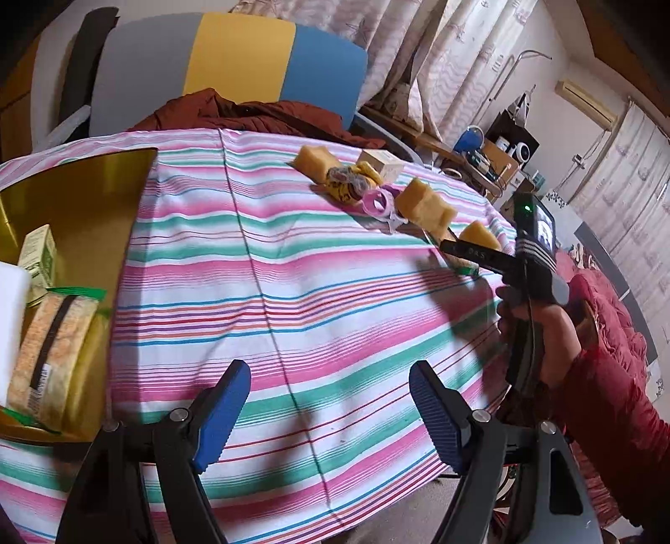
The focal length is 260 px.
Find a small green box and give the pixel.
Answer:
(40, 255)

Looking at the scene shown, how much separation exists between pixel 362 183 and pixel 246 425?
0.28 metres

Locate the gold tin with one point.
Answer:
(84, 197)

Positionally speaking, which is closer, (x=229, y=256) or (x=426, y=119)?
(x=229, y=256)

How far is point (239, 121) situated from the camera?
0.46 metres

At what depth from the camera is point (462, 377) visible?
0.692ft

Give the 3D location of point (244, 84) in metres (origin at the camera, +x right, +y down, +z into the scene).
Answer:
(-0.305, -0.753, 0.671)

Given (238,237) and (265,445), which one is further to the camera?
(238,237)

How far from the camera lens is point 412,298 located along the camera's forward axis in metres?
0.25

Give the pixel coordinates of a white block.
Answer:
(11, 327)

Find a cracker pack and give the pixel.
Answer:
(50, 352)

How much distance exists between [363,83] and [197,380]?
1384mm

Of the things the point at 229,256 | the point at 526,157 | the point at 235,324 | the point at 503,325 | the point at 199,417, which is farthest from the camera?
the point at 526,157

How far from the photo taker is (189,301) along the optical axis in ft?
0.55

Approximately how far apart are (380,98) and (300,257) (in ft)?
4.64

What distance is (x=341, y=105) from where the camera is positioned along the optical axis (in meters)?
0.91

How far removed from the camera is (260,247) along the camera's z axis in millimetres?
230

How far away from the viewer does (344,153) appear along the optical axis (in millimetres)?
476

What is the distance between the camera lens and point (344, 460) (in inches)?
5.39

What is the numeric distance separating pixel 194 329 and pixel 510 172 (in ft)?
8.17

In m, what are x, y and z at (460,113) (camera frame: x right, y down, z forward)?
(0.901, -1.226, 1.280)
